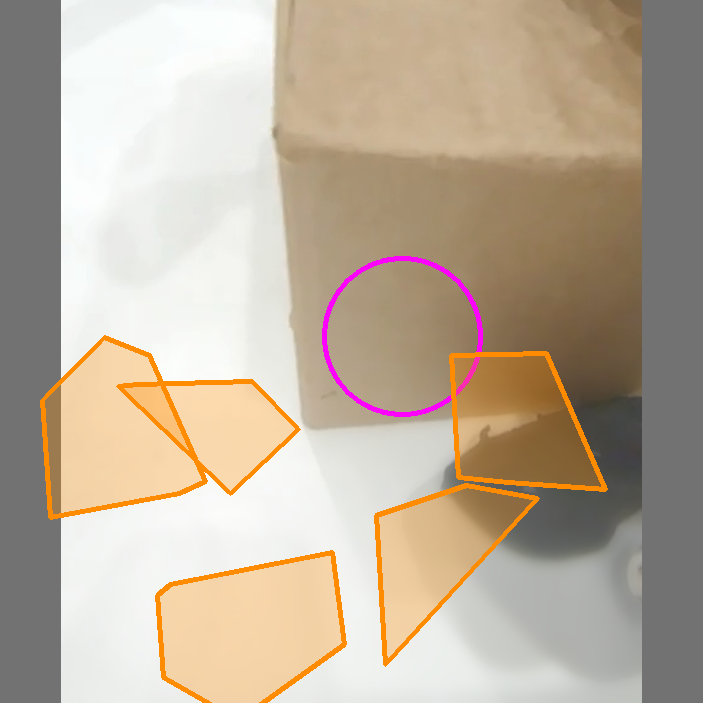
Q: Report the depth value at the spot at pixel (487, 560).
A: 10 centimeters.
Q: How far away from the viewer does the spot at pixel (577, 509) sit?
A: 9 centimeters.
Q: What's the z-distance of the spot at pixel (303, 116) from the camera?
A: 6 centimeters.
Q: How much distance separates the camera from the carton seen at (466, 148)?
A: 6 centimeters.
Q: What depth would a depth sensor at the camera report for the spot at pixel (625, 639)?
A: 8 centimeters.
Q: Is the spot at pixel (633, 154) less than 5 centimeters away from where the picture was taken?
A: No.
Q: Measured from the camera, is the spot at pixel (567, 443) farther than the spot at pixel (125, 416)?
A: No.
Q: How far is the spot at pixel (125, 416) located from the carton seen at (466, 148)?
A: 10 centimeters.
